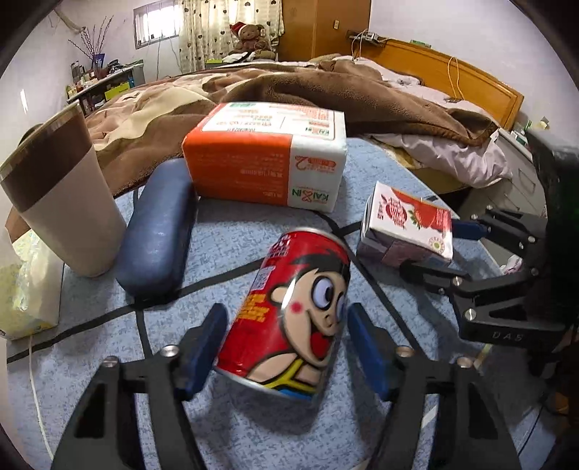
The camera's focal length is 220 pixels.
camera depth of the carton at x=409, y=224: 141 mm
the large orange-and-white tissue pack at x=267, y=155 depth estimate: 153 mm
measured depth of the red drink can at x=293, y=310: 93 mm
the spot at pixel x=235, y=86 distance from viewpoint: 484 mm
